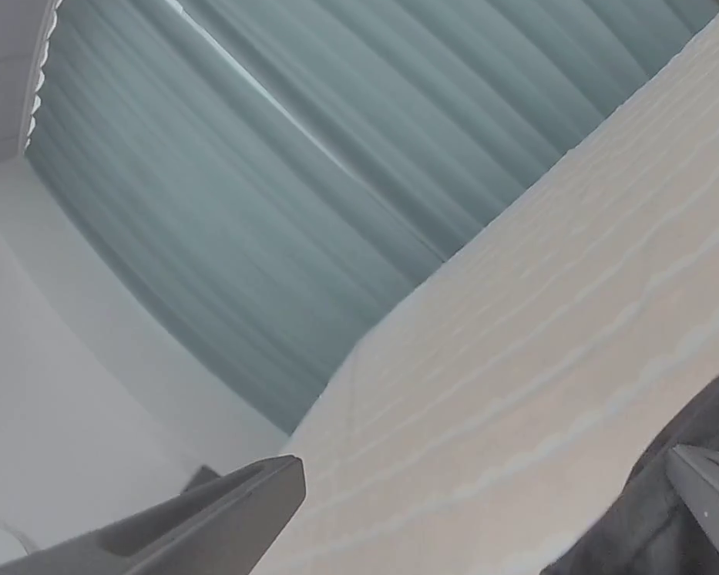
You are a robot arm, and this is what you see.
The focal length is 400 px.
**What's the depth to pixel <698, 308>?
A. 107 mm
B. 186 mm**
B. 186 mm

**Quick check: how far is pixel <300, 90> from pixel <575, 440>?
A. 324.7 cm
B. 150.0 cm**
B. 150.0 cm

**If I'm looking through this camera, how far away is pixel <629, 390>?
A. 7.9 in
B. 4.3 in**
A. 7.9 in

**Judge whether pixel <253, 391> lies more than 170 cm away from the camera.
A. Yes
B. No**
A. Yes

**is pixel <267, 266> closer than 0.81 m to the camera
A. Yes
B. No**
B. No

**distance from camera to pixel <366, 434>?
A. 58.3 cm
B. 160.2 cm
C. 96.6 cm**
A. 58.3 cm

